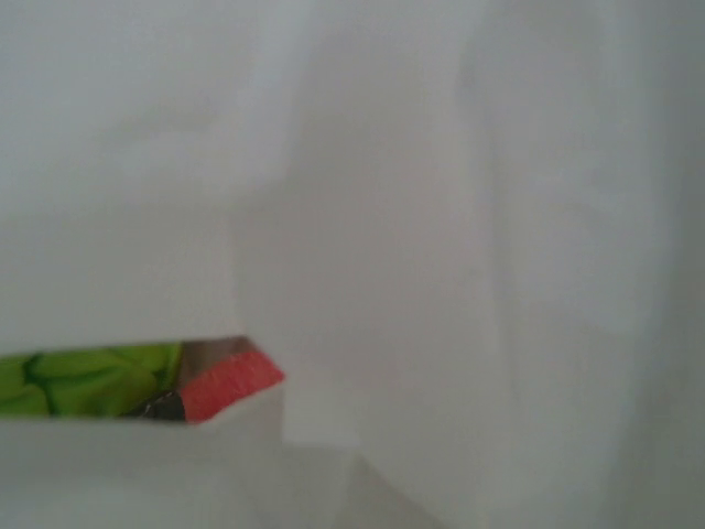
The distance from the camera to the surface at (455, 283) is 19.7 centimetres.
